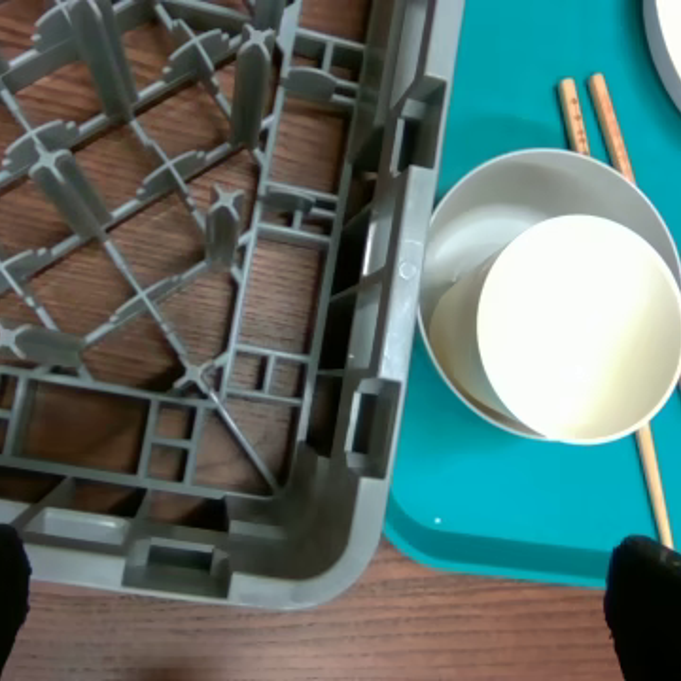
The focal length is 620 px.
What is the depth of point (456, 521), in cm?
28.4
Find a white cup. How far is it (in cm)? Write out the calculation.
Position in the image: (558, 322)
Opposite edges: (478, 406), (666, 266)
Span in pixels = sqrt((666 - 478)^2 + (406 - 266)^2) = 234 px
True span: about 7.9 cm
Depth = focal length * true span / span in pixels = 620 * 7.9 / 234 = 20.9 cm
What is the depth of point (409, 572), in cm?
28.2
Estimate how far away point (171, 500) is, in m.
0.254
